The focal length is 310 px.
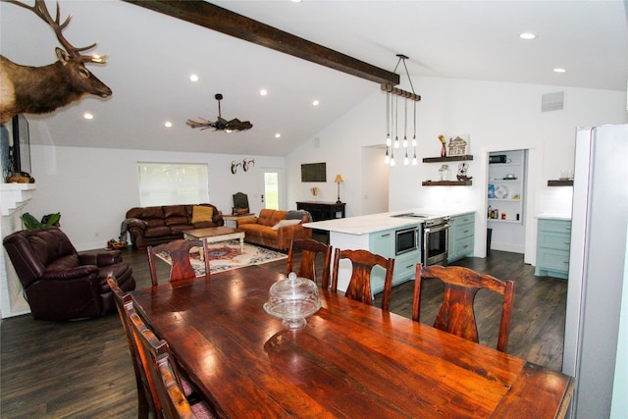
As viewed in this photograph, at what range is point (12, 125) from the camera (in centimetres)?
416

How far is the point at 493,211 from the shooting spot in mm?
6426

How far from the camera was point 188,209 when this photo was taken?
8273 mm

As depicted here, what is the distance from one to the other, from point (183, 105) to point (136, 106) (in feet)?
2.80

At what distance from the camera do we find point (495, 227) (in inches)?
254

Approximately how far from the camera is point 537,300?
3.84m

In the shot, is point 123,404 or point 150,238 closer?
point 123,404

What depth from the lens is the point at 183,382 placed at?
161 centimetres

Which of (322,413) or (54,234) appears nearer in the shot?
(322,413)

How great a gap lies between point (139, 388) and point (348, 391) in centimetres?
136

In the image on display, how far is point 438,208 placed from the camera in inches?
258

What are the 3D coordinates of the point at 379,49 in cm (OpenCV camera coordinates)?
(98, -240, 471)

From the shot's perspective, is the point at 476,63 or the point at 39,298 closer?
the point at 39,298

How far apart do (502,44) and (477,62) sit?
45.7 inches

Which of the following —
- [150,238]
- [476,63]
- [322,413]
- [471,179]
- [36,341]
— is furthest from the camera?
[150,238]

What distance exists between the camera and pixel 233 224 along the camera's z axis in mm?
9414

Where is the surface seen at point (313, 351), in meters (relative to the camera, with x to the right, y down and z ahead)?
(0.00, 0.62, 1.36)

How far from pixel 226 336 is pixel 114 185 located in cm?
753

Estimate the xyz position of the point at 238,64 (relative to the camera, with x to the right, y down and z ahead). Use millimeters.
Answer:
(-1318, -2550, 5516)

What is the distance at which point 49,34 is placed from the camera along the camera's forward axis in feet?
13.6

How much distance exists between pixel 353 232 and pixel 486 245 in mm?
3713

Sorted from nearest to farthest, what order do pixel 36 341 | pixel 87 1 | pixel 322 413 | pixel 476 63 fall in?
pixel 322 413
pixel 36 341
pixel 87 1
pixel 476 63

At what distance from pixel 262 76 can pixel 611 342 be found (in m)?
6.00
